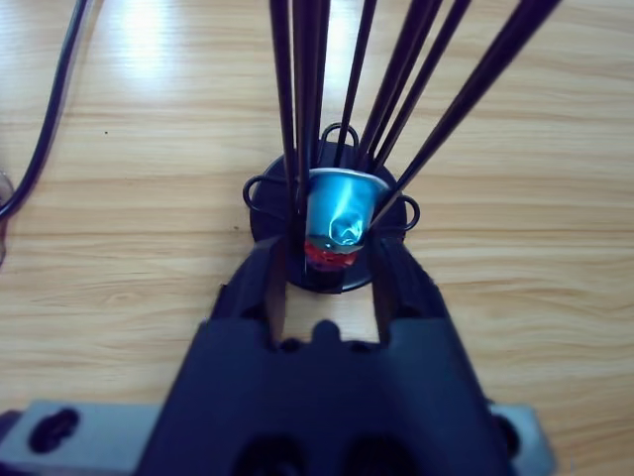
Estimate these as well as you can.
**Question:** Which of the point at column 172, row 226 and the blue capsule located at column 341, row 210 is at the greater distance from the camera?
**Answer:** point at column 172, row 226

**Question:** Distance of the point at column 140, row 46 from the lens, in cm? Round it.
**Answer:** 23

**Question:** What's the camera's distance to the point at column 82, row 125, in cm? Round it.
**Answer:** 21

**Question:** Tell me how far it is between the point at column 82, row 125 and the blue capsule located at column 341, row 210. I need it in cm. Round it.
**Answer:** 22

